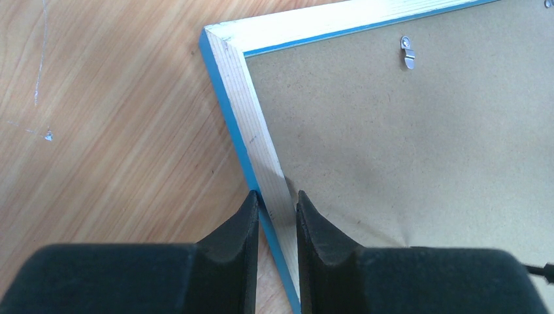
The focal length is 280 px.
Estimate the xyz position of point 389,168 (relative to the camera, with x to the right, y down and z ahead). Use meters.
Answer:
(0.069, 0.005, 0.181)

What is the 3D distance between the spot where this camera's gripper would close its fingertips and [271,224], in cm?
1.6

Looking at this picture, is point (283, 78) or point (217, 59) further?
point (283, 78)

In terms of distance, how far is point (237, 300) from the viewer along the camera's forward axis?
0.245ft

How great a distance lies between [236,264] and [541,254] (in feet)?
0.971

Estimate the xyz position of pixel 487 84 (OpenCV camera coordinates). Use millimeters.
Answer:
(160, -59, 217)

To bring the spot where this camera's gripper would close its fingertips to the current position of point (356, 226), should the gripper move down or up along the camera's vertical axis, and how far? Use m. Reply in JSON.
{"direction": "down", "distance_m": 0.022}

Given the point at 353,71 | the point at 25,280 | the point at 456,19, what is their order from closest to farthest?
the point at 25,280
the point at 353,71
the point at 456,19

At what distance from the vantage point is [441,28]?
0.199 meters

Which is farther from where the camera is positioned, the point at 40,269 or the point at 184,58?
the point at 184,58

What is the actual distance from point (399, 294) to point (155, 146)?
0.130 metres

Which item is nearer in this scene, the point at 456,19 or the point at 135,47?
the point at 135,47

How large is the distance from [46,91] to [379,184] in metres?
0.179

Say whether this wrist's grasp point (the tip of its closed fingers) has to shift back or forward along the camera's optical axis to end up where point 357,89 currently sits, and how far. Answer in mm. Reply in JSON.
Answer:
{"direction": "forward", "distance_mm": 22}

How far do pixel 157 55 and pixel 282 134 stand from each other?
0.073m

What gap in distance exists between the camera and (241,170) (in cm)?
15.3

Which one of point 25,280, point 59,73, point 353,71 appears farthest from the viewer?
point 353,71

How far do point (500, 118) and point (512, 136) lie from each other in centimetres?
2.1

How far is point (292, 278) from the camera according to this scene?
15.0cm

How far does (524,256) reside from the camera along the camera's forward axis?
232mm

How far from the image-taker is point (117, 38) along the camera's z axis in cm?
13.0

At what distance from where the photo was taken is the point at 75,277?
0.032 meters

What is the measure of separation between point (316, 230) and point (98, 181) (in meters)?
0.103

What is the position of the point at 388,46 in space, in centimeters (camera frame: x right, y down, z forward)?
(6.8, -7.3, 18.0)

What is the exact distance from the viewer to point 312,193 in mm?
160

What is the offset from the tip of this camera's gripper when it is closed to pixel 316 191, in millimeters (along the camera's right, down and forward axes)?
(20, -1, 11)

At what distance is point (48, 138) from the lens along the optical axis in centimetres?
12.0
